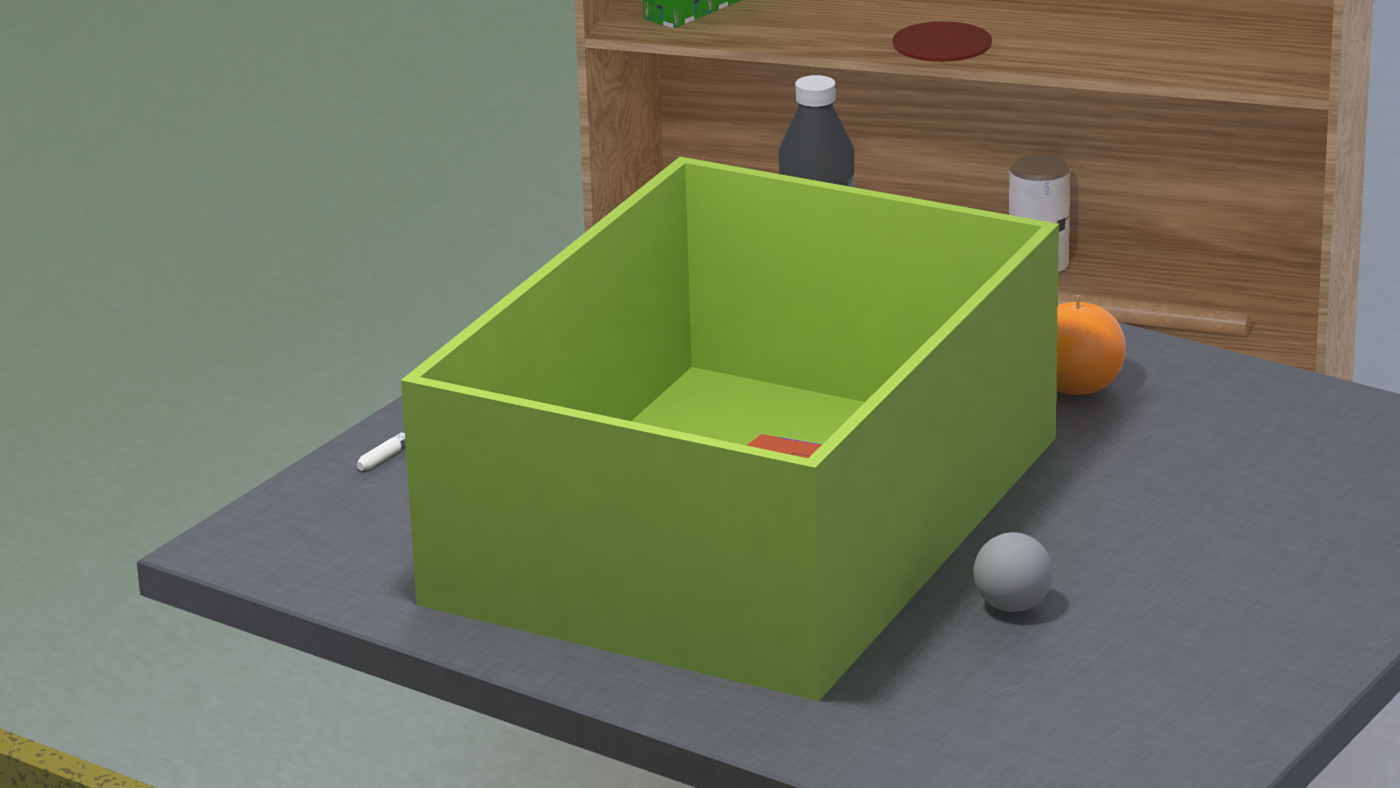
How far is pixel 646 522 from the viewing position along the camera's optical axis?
8.250 ft

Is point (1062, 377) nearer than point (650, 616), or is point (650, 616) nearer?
point (650, 616)

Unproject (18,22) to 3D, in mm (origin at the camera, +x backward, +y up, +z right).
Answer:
(-5940, 564, -1036)

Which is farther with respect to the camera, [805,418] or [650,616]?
[805,418]

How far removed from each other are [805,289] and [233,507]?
44.7 cm

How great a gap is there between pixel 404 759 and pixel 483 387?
1450 mm

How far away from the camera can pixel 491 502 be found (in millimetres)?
2567

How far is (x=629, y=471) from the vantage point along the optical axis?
2503 mm

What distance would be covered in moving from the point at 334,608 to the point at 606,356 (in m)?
0.301

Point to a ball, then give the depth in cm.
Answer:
(1013, 572), 257.4 cm

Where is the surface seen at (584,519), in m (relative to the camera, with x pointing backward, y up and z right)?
(-2.537, -0.081, -0.075)

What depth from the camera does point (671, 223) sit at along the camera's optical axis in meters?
2.862

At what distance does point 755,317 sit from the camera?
113.92 inches

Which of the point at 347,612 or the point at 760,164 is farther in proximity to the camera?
the point at 760,164

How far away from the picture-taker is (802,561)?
2470mm

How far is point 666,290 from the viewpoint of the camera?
2.876m

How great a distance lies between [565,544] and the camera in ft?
8.377

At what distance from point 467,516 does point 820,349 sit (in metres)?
0.400
